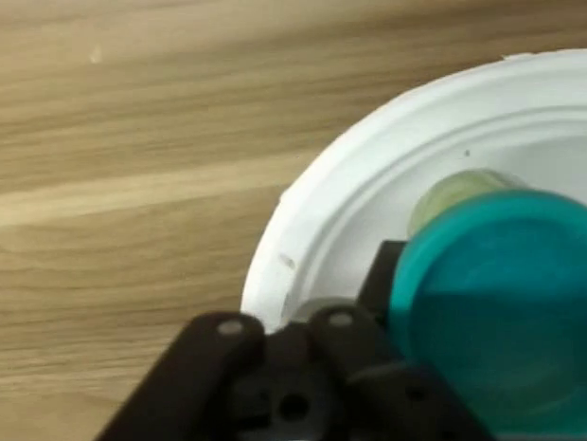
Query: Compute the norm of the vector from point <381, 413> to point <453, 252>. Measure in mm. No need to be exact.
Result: The distance is about 48 mm.
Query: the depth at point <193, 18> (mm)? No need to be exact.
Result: Approximately 214 mm.
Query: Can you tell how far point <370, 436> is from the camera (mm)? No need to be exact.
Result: Roughly 94 mm.
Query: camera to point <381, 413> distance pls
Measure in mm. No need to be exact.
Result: It's about 93 mm away.
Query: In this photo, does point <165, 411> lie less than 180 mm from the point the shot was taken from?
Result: yes
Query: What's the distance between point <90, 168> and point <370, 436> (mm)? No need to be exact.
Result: Estimated: 176 mm.
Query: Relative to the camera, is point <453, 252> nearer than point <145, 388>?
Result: no
